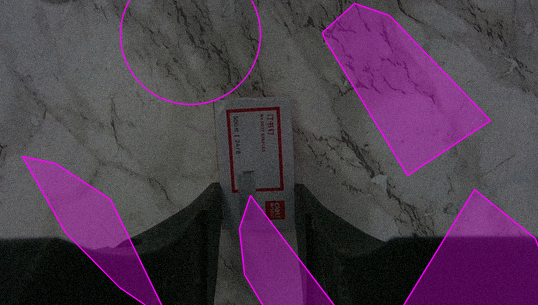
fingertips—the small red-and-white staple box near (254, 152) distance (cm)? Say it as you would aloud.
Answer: Two centimetres.
